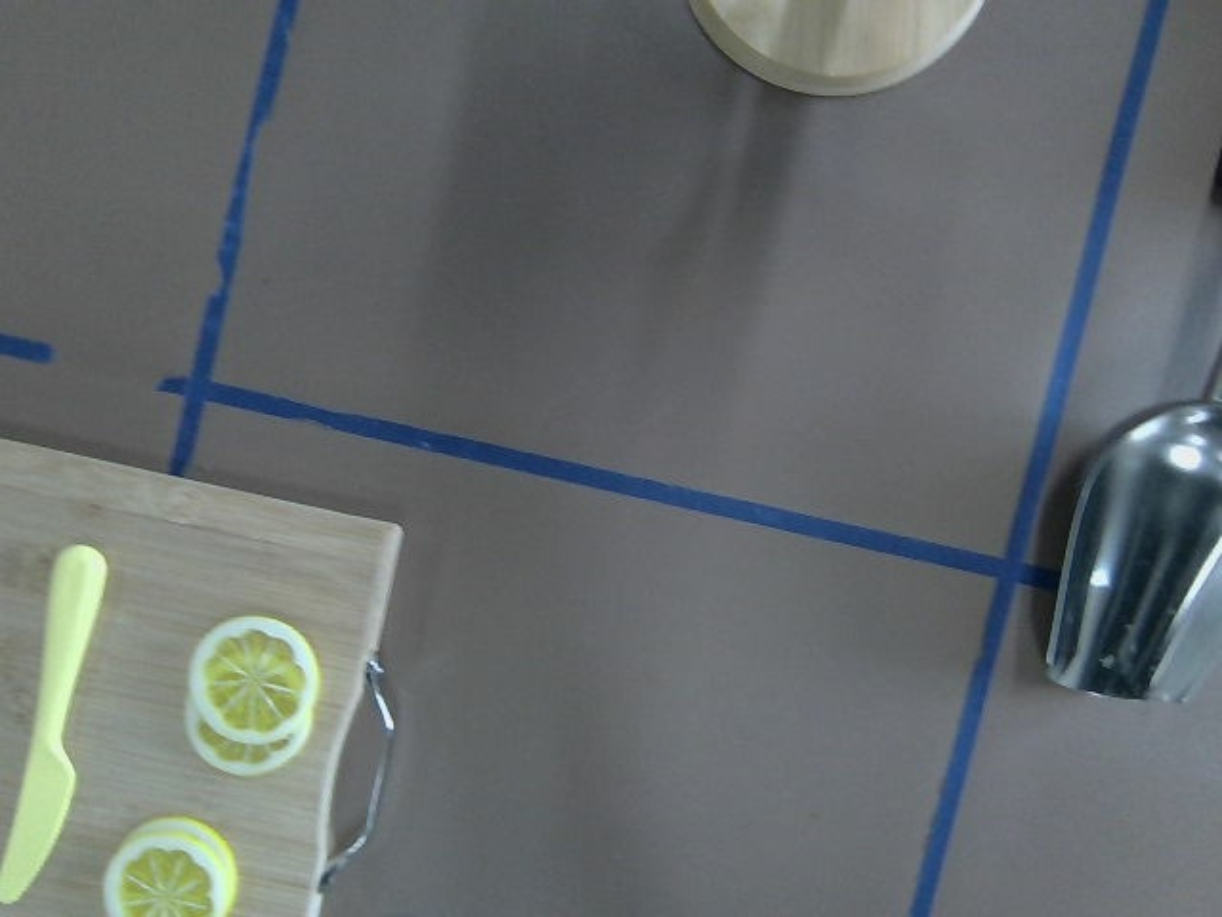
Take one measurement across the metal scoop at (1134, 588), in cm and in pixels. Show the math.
Real size ≈ 12.6 cm
Opposite edges: (1134, 426), (1134, 698)
Apparent size = 698 − 426 = 272 px
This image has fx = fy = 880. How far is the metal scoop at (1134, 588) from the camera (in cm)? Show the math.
Distance = focal length × real size / apparent size = 880 × 12.6 / 272 = 40.8 cm
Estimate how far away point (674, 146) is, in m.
0.419
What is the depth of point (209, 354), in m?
0.422
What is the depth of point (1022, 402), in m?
0.424
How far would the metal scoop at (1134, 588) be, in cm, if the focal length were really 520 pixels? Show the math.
Distance = focal length × real size / apparent size = 520 × 12.6 / 272 = 24.1 cm
